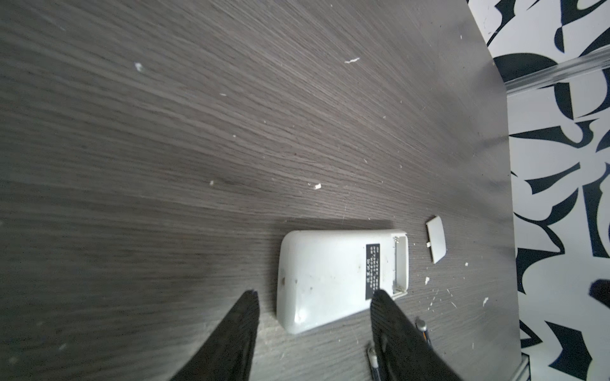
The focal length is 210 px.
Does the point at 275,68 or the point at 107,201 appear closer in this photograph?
the point at 107,201

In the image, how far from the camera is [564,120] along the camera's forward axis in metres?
0.594

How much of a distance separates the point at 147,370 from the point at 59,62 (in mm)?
121

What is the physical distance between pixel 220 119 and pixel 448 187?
318 millimetres

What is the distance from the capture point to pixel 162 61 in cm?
10.3

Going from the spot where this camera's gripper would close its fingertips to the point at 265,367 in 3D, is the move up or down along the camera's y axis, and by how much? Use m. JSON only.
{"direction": "down", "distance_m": 0.051}

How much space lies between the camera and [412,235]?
23.9cm

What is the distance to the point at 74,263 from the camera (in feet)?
0.264

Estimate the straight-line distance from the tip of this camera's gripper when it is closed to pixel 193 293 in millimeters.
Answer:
58

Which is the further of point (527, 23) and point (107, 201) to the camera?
point (527, 23)

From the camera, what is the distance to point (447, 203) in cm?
30.7

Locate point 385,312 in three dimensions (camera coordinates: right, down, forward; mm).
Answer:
(27, 45, 78)

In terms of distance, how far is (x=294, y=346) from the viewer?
0.137m

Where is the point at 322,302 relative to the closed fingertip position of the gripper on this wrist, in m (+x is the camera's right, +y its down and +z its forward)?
(0.007, 0.019, 0.038)

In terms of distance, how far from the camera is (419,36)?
28.9cm

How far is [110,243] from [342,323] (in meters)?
0.153

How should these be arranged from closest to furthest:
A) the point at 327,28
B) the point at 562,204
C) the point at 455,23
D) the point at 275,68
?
the point at 275,68
the point at 327,28
the point at 455,23
the point at 562,204

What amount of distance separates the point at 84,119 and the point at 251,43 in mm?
92

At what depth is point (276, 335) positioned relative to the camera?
5.12 inches

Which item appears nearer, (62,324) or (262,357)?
(62,324)

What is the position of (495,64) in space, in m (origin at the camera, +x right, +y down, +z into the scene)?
(0.498, -0.298, 0.579)

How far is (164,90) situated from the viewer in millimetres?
103

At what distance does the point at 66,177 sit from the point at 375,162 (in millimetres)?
199

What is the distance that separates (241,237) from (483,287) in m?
0.454

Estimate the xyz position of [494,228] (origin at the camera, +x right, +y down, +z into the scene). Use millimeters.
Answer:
(392, 95, 458)

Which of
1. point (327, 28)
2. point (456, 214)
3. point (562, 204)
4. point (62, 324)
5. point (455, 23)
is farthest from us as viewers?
point (562, 204)

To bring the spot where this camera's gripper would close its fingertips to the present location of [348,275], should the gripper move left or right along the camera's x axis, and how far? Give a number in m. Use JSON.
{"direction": "right", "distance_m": 0.025}
